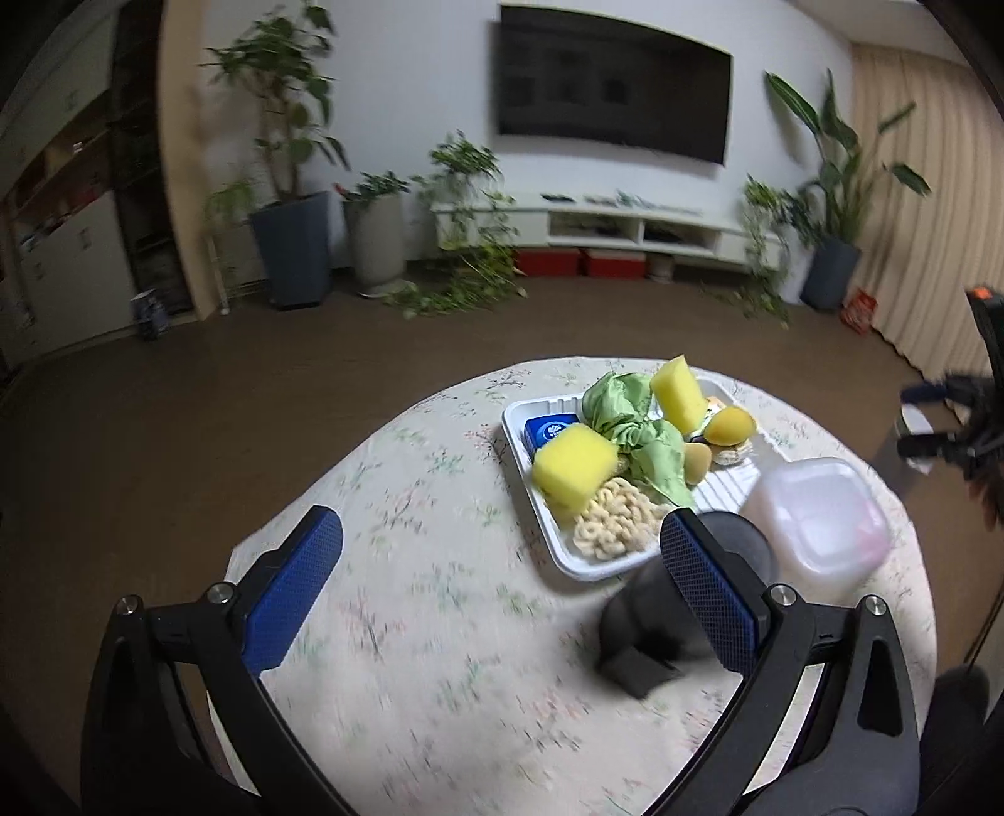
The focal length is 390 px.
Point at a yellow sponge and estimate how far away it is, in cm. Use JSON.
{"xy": [573, 466], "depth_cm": 28.6}
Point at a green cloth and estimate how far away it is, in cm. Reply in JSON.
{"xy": [615, 406], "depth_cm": 31.9}
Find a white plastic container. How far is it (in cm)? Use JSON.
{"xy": [821, 520], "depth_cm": 16.0}
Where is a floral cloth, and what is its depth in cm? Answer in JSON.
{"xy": [437, 681], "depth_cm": 20.3}
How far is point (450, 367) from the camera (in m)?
1.305
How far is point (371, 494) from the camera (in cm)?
32.6
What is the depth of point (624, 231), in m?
1.827
